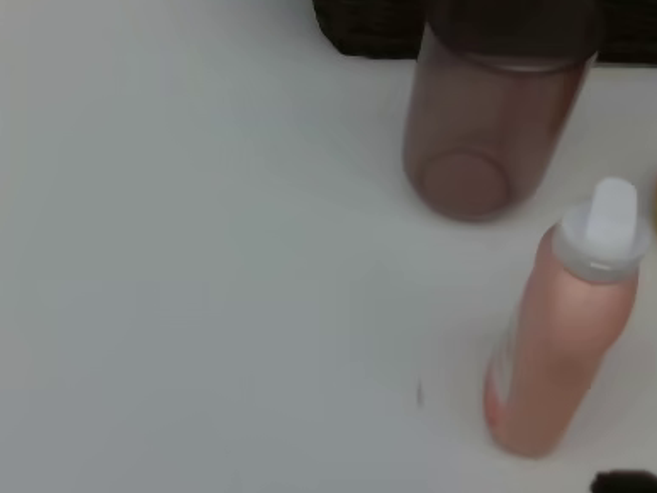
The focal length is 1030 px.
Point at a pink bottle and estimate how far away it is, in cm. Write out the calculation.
Position in the image: (574, 311)
Edges: (523, 297), (618, 337)
Apparent size = sqrt((618 - 523)**2 + (337 - 297)**2) = 103 px
Actual size ~ 3.2 cm
Distance = focal length * actual size / apparent size = 1030 * 3.2 / 103 = 32.0 cm
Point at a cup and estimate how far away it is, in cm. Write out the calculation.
Position in the image: (513, 31)
Edges: (419, 58), (566, 121)
Apparent size = sqrt((566 - 419)**2 + (121 - 58)**2) = 160 px
Actual size ~ 6.5 cm
Distance = focal length * actual size / apparent size = 1030 * 6.5 / 160 = 41.8 cm
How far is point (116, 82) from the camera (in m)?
0.523
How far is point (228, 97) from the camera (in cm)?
51.6
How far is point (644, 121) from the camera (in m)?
0.504
